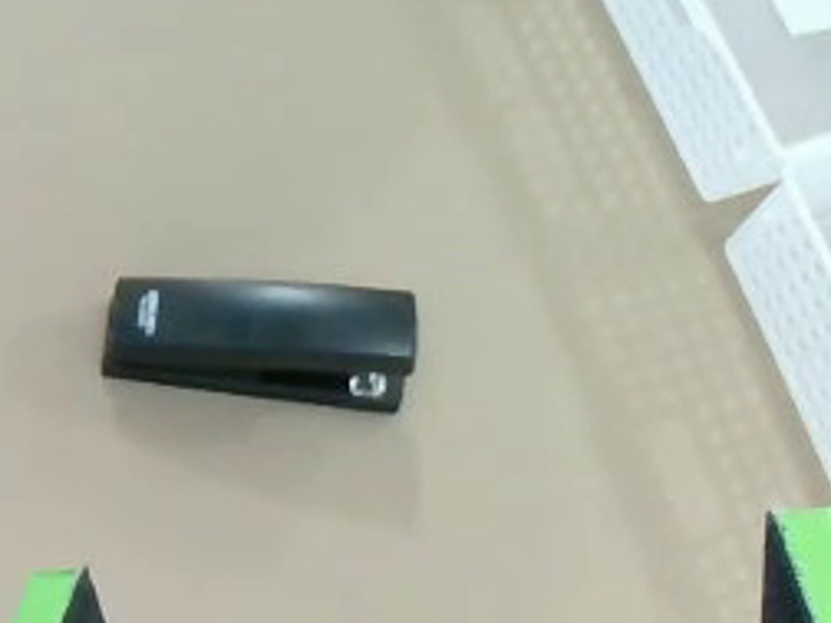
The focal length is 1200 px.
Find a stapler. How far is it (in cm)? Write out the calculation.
Location: (262, 341)
Endpoints: (108, 322), (417, 355)
Size in pixels = √((417 - 108)² + (355 - 322)²) = 311 px
Physical size ≈ 11.3 cm
Distance from the camera = focal length · physical size / size in pixels = 1200 · 11.3 / 311 = 43.6 cm
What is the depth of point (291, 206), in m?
0.506
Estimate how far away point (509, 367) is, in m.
0.500
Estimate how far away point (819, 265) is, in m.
0.478
